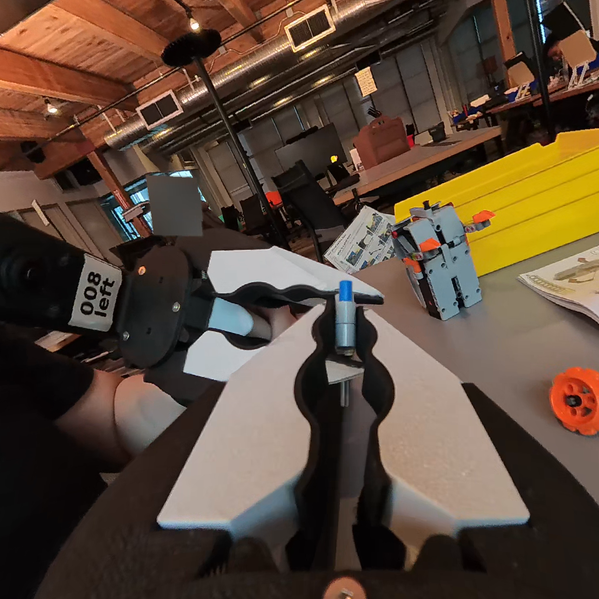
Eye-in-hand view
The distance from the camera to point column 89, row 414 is forty centimetres.
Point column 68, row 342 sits two hundred thirty-one centimetres from the camera.
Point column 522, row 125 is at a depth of four hundred twenty centimetres.
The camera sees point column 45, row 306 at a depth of twenty centimetres.
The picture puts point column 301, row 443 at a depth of eight centimetres.
